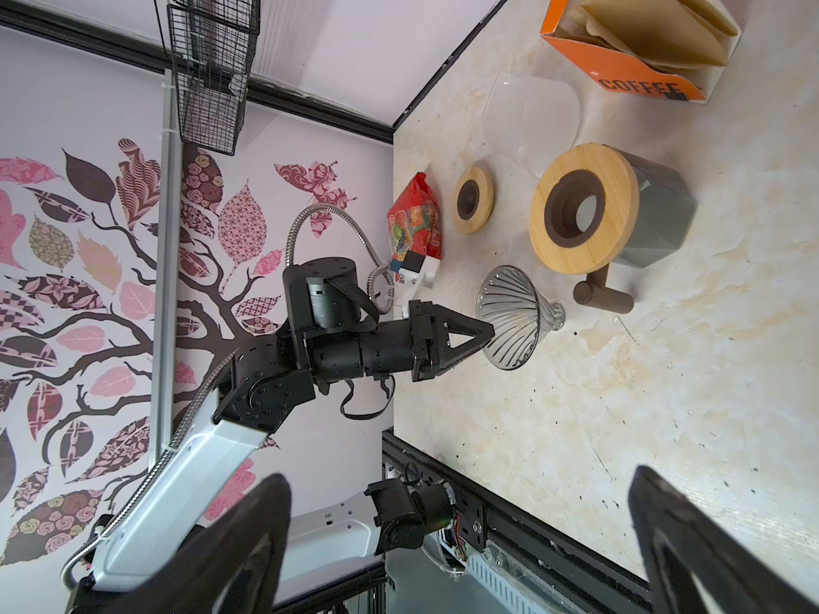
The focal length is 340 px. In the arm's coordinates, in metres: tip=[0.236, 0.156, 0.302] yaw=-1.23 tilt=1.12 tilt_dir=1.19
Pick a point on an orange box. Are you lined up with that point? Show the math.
Orange box: at (613, 69)
Spot straight below the gripper: (784, 403)
Gap right in the image ~ -0.069 m
Gap up in the image ~ 0.278 m
Image right, in the arm's axes = (cos(yaw), sin(yaw)) = (cos(-1.23), sin(-1.23)) = (0.334, -0.942)
Image up, in the arm's axes = (-sin(yaw), cos(yaw)) = (0.942, 0.334)
Move = gap right * image right + gap up * image up = -0.069 * (0.334, -0.942) + 0.278 * (0.942, 0.334) = (0.239, 0.158) m
Target = tip + move = (0.236, 0.156) + (0.239, 0.158) = (0.475, 0.314) m
Distance to move = sqrt(0.239**2 + 0.158**2) = 0.287 m
Lined up (within 0.02 m)? 0.287 >= 0.02, so no
